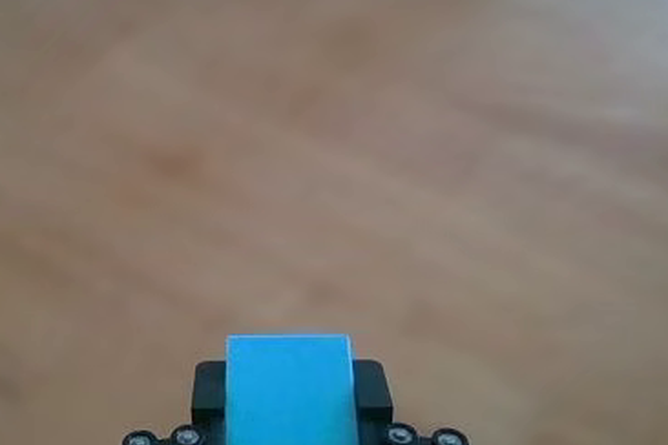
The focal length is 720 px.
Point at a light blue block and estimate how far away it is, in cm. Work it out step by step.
Pixel: (292, 434)
Endpoints: (227, 415), (354, 415)
Span in pixels = 354 - 227 = 127 px
Physical span ~ 2.8 cm
Depth = focal length * physical span / span in pixels = 720 * 2.8 / 127 = 15.9 cm
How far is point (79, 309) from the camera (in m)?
0.24
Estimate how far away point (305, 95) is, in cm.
30.4
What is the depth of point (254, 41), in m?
0.33
